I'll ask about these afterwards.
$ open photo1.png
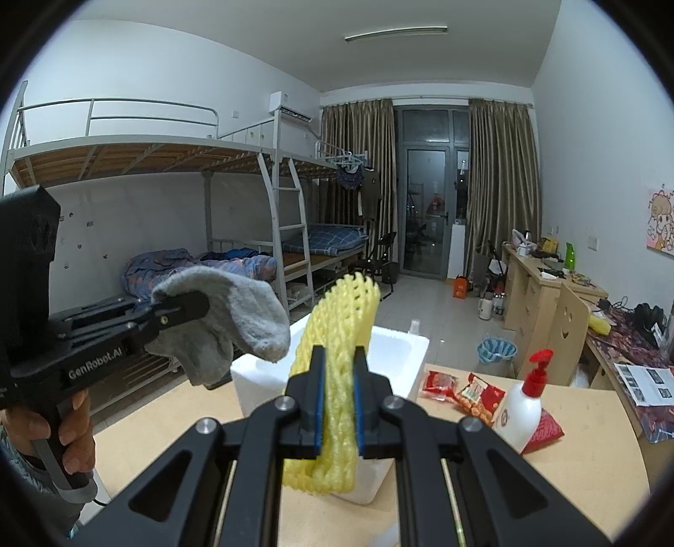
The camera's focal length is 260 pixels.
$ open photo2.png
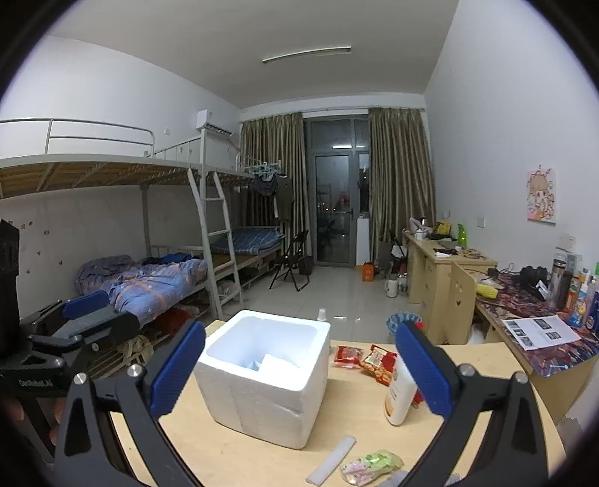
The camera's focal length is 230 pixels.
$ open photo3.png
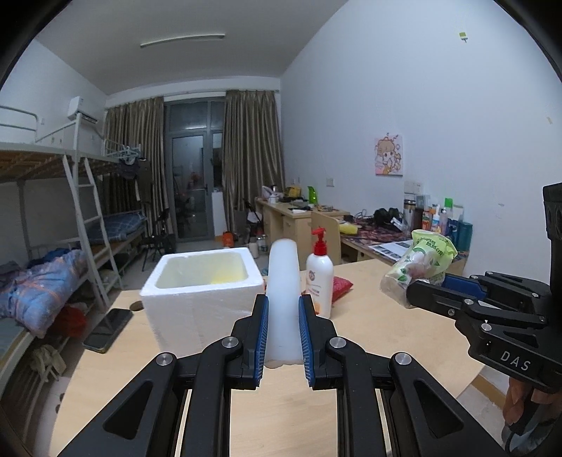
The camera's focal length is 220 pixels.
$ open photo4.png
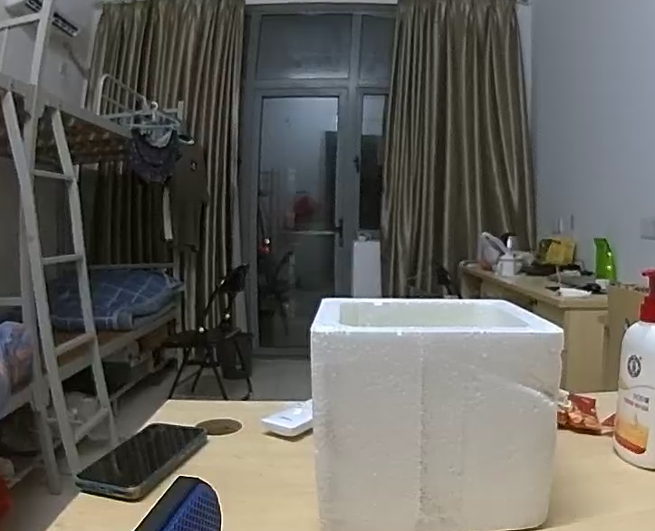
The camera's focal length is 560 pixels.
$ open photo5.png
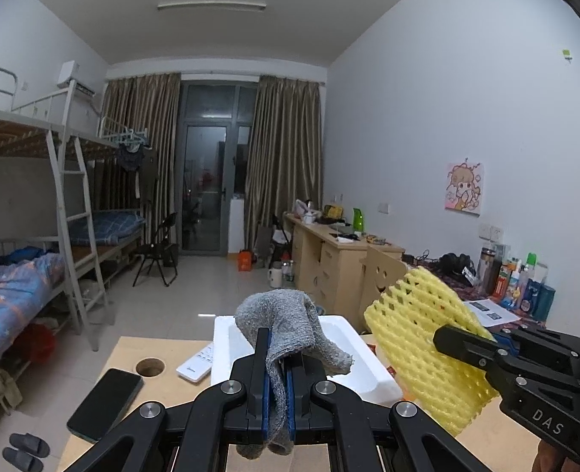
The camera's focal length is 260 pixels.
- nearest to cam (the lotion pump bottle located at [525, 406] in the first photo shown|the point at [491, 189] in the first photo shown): lotion pump bottle located at [525, 406] in the first photo shown
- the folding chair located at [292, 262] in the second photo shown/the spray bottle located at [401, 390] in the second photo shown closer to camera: spray bottle
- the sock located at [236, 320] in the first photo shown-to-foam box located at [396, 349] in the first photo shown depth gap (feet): 0.5
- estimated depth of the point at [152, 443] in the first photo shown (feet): 0.9
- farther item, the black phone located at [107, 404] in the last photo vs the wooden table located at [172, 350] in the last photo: wooden table
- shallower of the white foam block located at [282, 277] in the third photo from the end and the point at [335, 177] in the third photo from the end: white foam block located at [282, 277] in the third photo from the end
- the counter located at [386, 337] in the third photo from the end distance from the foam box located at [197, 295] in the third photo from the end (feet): 1.2
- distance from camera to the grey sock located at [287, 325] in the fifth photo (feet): 0.3
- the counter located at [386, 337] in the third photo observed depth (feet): 1.2
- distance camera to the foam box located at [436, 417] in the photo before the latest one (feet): 1.2
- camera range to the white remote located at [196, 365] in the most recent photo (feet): 1.3
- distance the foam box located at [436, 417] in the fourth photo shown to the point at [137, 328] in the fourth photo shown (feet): 9.6
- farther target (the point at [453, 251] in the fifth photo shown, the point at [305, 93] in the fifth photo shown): point at [305, 93] in the fifth photo shown
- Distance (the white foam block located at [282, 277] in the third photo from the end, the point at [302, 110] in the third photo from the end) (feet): 10.3
